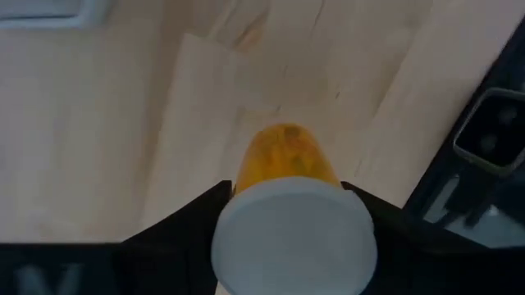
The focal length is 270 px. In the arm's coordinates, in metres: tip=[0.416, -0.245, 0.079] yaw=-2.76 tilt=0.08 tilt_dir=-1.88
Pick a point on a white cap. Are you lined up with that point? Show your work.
White cap: at (291, 245)
Where the gripper would land: (288, 196)
Offset right in the image ≈ -0.004 m
Offset up in the image ≈ 0.005 m, ignoring height (the point only appears below the landing spot because of the viewpoint)
Image right, in the arm's axes = (cos(yaw), sin(yaw)) = (cos(-2.76), sin(-2.76)) = (-0.928, -0.372)
Image up, in the arm's axes = (-sin(yaw), cos(yaw)) = (0.372, -0.928)
Move = offset right × image right + offset up × image up = -0.004 × (-0.928, -0.372) + 0.005 × (0.372, -0.928) = (0.006, -0.003) m
Target = tip + move = (0.416, -0.245) + (0.006, -0.003) = (0.422, -0.248) m
Length of the move = √(0.006² + (-0.003)²) = 0.007 m
Lined up (within 0.02 m)? 0.007 < 0.02, so yes
